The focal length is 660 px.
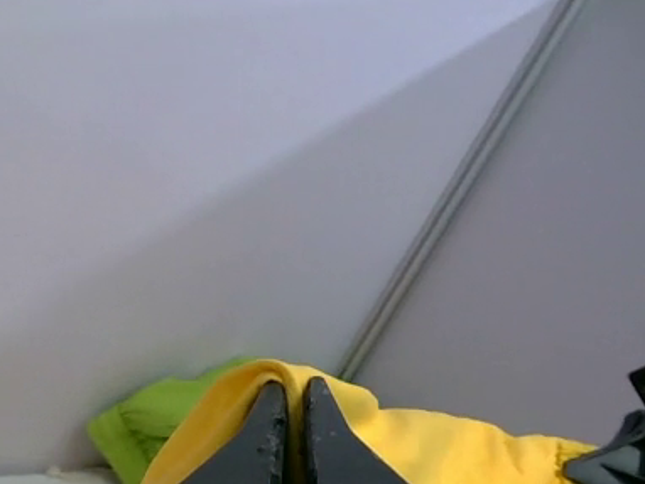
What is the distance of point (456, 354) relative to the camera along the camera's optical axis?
1043 mm

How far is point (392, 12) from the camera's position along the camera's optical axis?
0.84 meters

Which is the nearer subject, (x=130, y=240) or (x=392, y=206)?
(x=130, y=240)

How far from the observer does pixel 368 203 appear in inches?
38.83

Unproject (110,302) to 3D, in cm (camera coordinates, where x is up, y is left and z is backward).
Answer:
(-7.2, 25.2, -77.3)

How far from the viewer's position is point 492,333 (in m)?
1.02

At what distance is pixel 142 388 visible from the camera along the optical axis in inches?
34.32

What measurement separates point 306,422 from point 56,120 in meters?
0.60

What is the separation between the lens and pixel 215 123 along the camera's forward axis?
75.0 cm

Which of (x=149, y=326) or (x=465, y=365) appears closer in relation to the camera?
(x=149, y=326)

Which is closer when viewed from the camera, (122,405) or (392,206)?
(122,405)

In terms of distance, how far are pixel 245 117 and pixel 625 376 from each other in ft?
1.99

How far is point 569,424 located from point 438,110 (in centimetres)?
48.6

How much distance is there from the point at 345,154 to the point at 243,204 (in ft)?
0.54

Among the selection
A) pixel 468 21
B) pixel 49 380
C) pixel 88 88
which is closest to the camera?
pixel 88 88

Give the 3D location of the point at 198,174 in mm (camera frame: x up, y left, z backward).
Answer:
(76, 143, -767)

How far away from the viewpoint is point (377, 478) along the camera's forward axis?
8.6 centimetres

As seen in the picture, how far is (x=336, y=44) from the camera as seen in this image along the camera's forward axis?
808 mm

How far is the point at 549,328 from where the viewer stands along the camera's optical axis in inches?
38.07

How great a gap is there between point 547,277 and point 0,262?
2.427ft

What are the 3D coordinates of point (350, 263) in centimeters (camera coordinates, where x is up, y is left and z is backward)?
(-3.5, -4.2, -102.4)

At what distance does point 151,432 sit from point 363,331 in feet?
1.42

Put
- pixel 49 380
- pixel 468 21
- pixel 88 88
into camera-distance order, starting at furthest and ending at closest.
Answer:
pixel 468 21
pixel 49 380
pixel 88 88
